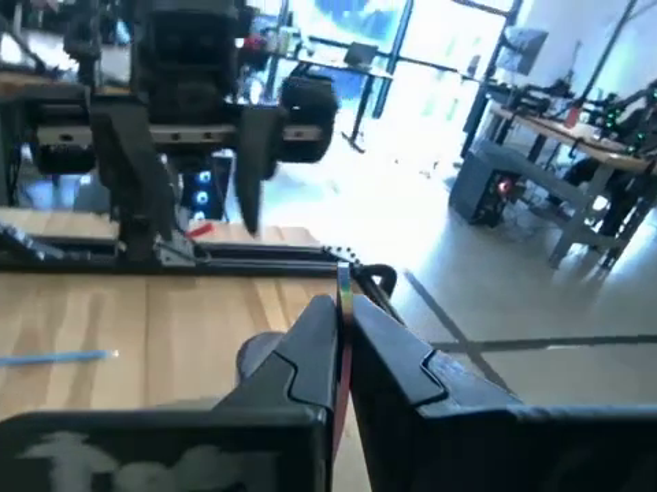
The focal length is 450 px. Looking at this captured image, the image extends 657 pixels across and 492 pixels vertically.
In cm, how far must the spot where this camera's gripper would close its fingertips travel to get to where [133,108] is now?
18.8

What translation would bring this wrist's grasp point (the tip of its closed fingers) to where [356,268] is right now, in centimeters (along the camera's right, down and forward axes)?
(4.2, 2.2, 67.2)

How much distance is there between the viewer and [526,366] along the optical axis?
2117 mm

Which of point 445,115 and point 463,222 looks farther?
point 445,115

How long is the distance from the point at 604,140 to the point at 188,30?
357.6 cm

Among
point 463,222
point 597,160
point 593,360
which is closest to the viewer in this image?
point 593,360

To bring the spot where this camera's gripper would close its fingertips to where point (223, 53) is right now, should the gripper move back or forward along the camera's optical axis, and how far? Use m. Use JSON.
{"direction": "forward", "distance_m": 0.147}

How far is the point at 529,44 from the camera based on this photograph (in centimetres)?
377.4

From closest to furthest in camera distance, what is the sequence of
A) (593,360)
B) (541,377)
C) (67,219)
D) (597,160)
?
1. (67,219)
2. (541,377)
3. (593,360)
4. (597,160)

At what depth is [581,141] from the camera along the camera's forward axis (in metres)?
2.970

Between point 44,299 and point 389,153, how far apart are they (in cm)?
434.6

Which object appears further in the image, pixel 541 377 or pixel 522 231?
pixel 522 231

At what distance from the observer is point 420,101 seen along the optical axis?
16.475 ft

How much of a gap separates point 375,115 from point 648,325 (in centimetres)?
329.1

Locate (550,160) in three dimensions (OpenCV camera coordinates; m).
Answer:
(1.723, -0.666, 3.514)

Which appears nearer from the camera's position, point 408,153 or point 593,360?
point 593,360

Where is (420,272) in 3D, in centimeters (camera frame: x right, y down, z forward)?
(54.3, 15.7, 267.0)

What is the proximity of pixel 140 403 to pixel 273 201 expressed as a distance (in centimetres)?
263.7

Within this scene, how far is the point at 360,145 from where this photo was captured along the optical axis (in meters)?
4.735

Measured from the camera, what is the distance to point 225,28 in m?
0.241

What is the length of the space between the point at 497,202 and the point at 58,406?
137.16 inches

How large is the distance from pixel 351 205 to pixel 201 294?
2.700 meters

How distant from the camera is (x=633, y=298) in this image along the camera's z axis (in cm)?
307.3

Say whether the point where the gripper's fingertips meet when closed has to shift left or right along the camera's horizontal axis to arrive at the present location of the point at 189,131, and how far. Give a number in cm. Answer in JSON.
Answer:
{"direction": "left", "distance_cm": 9.0}

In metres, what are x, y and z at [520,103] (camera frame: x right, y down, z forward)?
(1.565, -1.170, 3.676)

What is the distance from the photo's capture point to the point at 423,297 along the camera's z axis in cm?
243.0

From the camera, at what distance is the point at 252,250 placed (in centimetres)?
75.9
